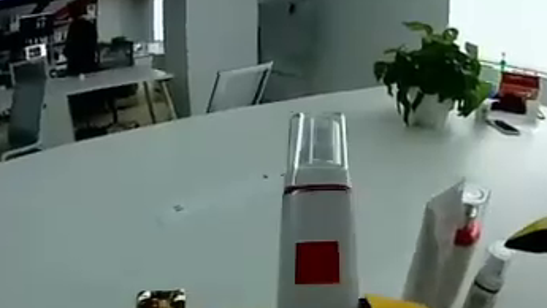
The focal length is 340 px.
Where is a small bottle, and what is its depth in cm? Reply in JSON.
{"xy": [487, 284], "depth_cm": 26.4}
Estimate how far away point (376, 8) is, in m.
2.72
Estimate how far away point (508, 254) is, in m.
0.26
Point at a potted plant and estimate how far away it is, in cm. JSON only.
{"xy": [433, 78], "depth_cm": 94.8}
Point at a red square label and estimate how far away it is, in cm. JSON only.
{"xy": [317, 257], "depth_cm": 10.7}
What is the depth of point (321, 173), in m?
0.13
